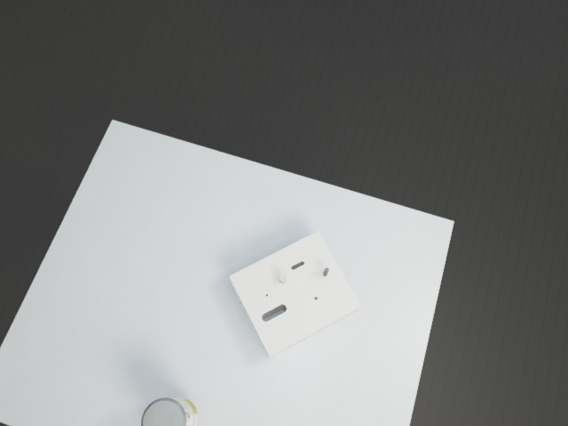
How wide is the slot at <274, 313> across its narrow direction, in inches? 0.5
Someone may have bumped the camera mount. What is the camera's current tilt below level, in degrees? 70
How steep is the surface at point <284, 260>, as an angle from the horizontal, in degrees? 0
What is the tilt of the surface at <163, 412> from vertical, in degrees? 90
